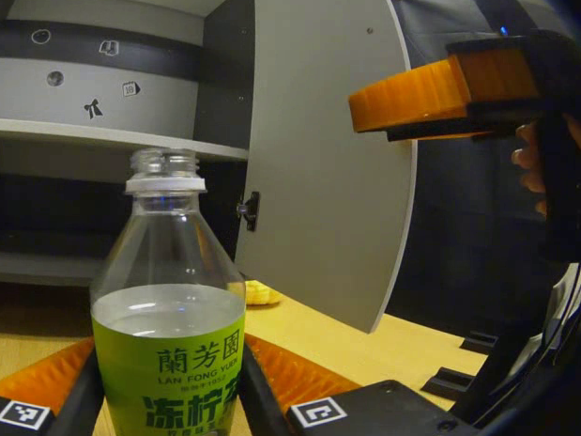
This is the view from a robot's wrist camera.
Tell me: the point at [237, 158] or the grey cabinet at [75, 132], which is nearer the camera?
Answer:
The grey cabinet at [75, 132].
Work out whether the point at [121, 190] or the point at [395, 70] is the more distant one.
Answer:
The point at [121, 190].
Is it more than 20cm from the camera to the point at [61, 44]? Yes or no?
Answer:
Yes.
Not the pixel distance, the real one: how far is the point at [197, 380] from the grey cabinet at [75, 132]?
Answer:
33.5cm.
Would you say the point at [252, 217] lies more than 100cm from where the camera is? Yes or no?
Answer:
No.
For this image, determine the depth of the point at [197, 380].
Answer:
8.8cm.
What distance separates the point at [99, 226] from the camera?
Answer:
52.6cm.
